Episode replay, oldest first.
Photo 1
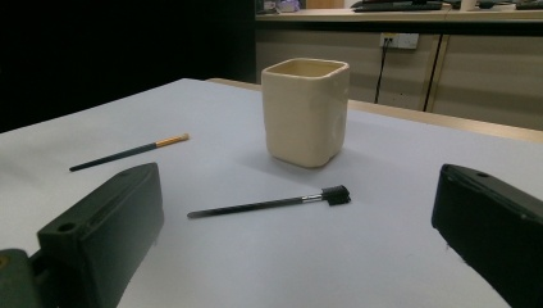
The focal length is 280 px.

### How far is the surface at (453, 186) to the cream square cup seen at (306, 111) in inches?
8.6

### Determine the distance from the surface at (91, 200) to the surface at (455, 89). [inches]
61.9

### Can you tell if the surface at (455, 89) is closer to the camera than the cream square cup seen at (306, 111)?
No

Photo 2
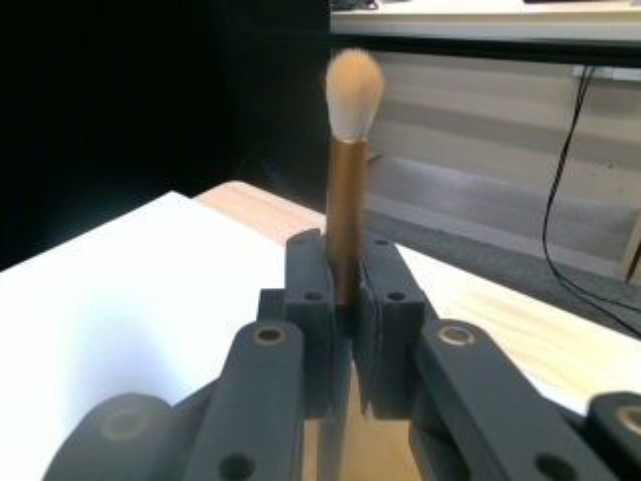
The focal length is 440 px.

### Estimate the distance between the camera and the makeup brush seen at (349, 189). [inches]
3.4

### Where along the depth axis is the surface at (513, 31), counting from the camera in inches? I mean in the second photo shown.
43.9

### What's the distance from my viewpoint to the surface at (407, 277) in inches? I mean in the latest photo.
3.3

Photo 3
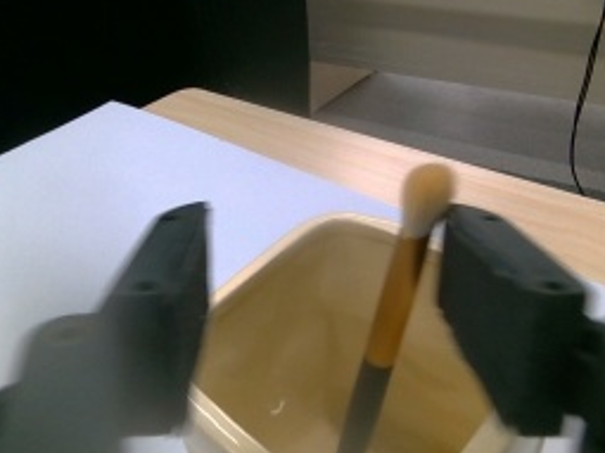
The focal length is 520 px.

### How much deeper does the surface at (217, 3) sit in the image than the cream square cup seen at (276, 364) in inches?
37.9

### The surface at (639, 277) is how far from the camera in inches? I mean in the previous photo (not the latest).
51.7

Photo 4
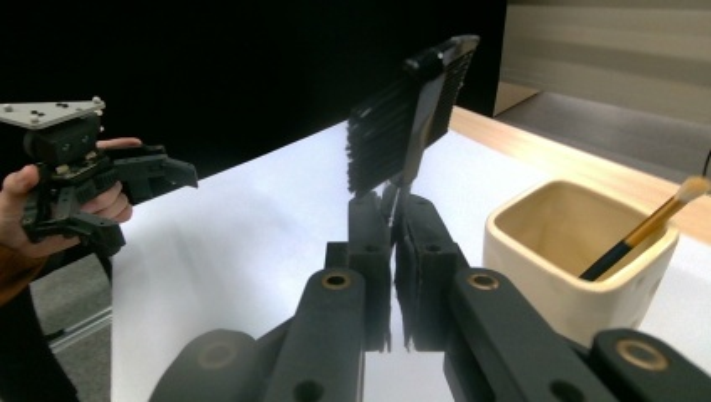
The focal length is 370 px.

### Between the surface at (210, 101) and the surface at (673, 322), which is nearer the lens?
surface at (673, 322)

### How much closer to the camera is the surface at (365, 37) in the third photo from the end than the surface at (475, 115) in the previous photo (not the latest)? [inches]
25.1

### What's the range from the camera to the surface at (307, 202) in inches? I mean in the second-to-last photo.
14.4

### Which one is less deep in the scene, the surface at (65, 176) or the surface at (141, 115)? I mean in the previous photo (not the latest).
surface at (65, 176)

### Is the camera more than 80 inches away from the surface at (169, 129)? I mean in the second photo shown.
No

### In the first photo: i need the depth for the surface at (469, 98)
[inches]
50.7

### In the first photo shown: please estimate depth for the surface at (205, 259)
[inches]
8.9

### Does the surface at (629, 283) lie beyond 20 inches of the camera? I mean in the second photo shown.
Yes

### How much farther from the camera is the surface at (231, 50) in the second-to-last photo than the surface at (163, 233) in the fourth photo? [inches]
29.2

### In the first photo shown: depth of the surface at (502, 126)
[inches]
18.0

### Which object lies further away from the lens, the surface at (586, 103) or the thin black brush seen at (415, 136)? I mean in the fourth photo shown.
surface at (586, 103)

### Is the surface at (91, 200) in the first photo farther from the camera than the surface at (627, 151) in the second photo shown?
No

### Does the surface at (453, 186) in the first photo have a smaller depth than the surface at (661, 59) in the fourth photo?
Yes

